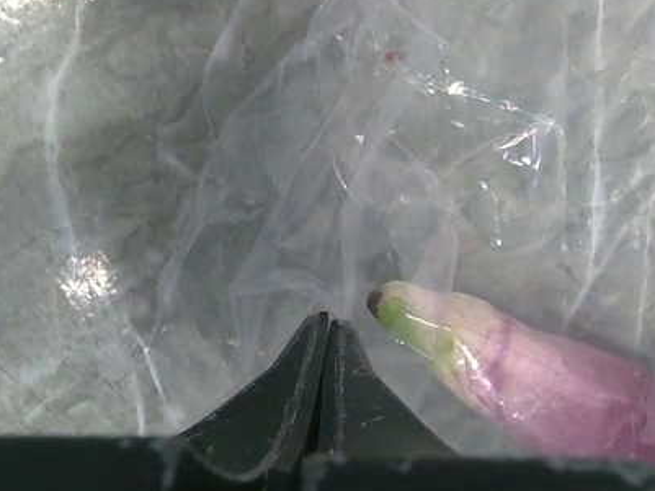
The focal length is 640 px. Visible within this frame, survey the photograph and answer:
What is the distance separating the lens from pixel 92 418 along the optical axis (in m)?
0.172

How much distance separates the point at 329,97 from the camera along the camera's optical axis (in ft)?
0.511

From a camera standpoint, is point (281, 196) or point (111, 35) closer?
point (111, 35)

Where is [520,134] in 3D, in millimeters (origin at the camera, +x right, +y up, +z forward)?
(53, 30, 172)

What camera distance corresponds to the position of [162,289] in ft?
0.536

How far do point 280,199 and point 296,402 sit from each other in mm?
77

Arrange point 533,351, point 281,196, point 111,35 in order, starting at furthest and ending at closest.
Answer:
point 533,351
point 281,196
point 111,35

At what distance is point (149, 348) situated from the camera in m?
0.168

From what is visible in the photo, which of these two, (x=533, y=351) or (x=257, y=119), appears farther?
(x=533, y=351)

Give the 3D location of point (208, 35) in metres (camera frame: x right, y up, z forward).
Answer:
(-0.026, 0.047, 0.144)

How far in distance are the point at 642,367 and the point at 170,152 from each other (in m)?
0.164

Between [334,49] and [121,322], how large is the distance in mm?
86

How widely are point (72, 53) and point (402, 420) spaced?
105 millimetres

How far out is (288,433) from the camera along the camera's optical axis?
0.269ft

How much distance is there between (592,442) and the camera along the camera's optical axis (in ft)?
0.618

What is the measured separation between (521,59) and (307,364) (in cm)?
10.2

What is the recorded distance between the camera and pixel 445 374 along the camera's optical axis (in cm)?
17.9

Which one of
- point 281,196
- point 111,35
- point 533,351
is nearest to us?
point 111,35

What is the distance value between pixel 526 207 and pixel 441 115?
40 millimetres

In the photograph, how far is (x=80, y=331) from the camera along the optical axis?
6.38 inches

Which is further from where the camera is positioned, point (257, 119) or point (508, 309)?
point (508, 309)

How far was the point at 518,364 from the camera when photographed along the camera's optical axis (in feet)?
0.594

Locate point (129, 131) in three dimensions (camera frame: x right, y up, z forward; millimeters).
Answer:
(-45, 26, 148)
